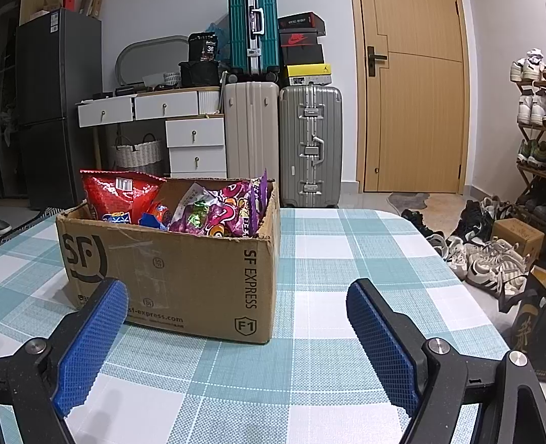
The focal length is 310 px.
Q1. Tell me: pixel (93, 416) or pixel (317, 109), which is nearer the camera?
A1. That's pixel (93, 416).

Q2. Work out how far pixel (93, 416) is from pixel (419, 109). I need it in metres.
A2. Estimated: 2.52 m.

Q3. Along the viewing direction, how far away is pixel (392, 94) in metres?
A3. 2.07 m from the camera.

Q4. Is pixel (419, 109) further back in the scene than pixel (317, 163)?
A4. yes

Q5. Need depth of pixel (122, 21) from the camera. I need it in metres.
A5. The depth is 1.86 m.

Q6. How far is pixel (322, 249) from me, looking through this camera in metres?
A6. It's 0.43 m away.

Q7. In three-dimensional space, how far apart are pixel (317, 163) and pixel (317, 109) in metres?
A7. About 0.31 m.

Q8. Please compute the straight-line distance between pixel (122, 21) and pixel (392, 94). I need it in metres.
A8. Around 2.17 m.

